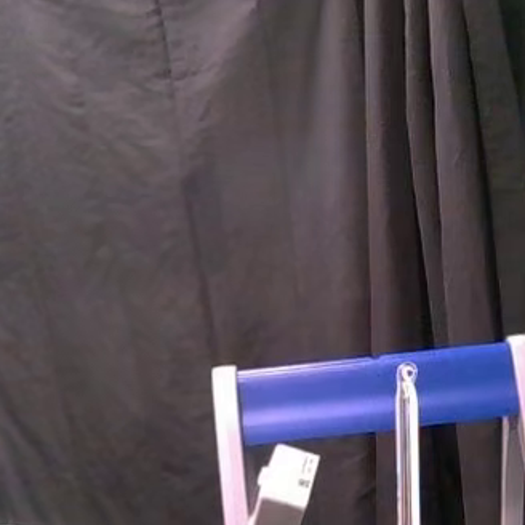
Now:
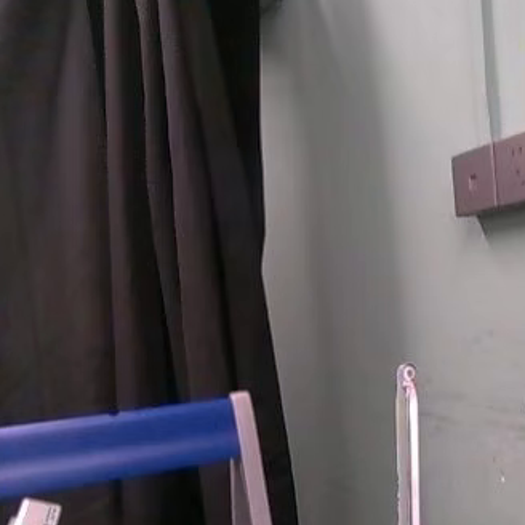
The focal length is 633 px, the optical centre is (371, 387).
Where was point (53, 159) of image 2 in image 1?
[313, 105]
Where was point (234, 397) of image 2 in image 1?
[512, 341]
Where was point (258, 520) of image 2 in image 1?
out of view
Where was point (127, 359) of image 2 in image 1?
[383, 309]
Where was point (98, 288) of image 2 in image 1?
[355, 237]
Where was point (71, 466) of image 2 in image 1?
[329, 414]
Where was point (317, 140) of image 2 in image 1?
out of view
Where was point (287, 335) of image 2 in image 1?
out of view
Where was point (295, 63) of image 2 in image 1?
out of view
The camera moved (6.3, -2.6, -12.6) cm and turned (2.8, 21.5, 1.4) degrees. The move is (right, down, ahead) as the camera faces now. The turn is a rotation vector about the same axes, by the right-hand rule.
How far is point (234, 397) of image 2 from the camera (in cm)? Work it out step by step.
In image 1: (512, 341)
Lens distortion: small
Corrected for the turn = (512, 341) rotated by (-2.8, -21.5, -1.4) degrees = (271, 372)
Shift in x = 271 − 234 = 37 px
Pixels from centre = 271 − 371 = -100 px
Depth = (focal length × move right − pixels from centre × move ahead) ÷ shift = (633 × 6.3 − (-100) × (-12.6)) ÷ 37 = (3987.9 − 1260) ÷ 37 = 2727.9 ÷ 37 = 73.7 cm
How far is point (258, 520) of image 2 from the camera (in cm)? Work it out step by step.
In image 1: out of view, so can't triangulate
Depth ≈ 72.3 cm
